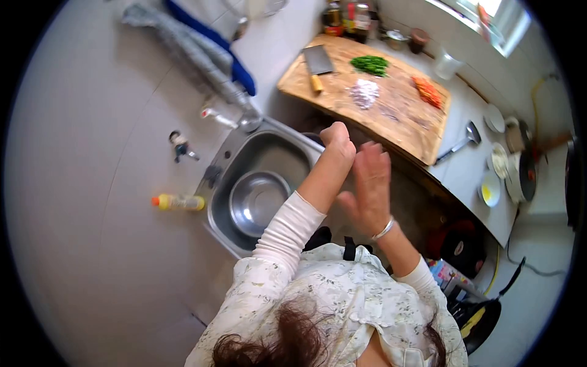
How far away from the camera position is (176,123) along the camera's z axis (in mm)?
449

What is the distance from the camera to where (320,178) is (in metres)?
0.32

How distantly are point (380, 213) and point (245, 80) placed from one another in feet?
1.77

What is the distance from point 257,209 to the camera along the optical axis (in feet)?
2.52

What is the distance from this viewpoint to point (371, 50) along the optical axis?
2.132 feet

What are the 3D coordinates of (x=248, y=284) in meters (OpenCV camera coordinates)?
(-0.061, 0.139, 0.231)

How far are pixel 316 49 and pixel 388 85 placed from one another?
35.2 cm

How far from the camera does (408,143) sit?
56.7cm

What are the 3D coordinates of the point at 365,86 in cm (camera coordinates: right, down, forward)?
(26.8, -35.8, 59.0)

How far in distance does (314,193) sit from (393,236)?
16.6 cm

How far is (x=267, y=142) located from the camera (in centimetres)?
73.5

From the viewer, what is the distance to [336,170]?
31.8cm

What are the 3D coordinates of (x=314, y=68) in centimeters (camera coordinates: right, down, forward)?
(8.9, -46.5, 65.6)

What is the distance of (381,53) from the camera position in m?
0.64

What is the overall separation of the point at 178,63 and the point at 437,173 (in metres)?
0.88

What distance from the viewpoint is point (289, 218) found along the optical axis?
31.6 centimetres

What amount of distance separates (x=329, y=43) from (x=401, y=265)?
0.90m

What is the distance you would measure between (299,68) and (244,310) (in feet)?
2.67
